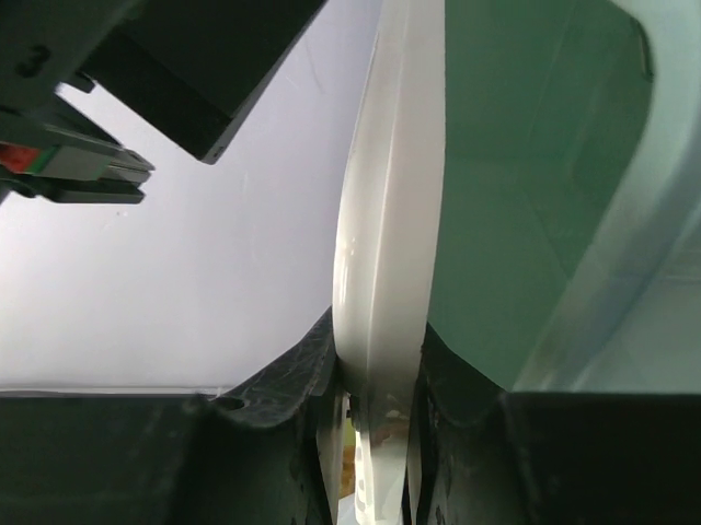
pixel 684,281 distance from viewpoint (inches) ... 4
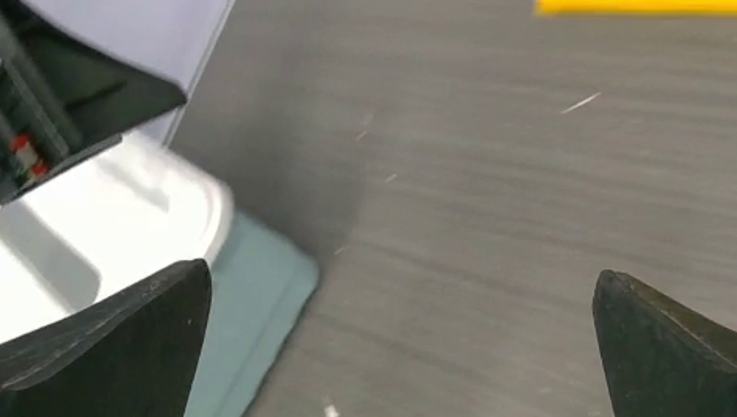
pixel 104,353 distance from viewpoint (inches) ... 4
